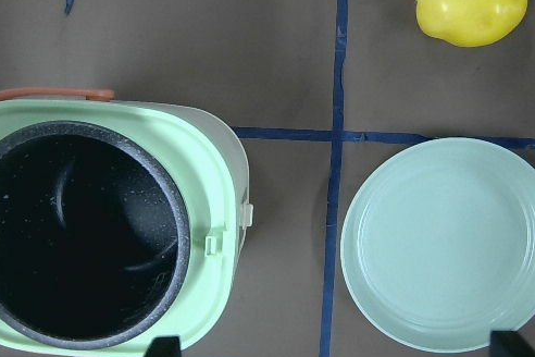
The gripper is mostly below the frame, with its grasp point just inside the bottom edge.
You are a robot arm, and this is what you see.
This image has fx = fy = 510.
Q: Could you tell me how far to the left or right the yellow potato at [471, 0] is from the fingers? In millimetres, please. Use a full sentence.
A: Compared with the fingertips, the yellow potato at [471, 0] sits off to the side by 126mm right.
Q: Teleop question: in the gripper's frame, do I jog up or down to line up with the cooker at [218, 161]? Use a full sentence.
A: To aim directly at the cooker at [218, 161], the end effector must shift, in its own frame, up.
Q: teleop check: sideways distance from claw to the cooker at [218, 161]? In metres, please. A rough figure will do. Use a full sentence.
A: The left/right gap between the gripper fingers and the cooker at [218, 161] measures 0.06m left.
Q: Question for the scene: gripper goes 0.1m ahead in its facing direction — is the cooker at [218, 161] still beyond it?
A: yes
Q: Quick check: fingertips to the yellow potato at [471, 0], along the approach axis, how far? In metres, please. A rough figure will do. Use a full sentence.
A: The approach depth from the fingertips to the yellow potato at [471, 0] is about 0.26m.
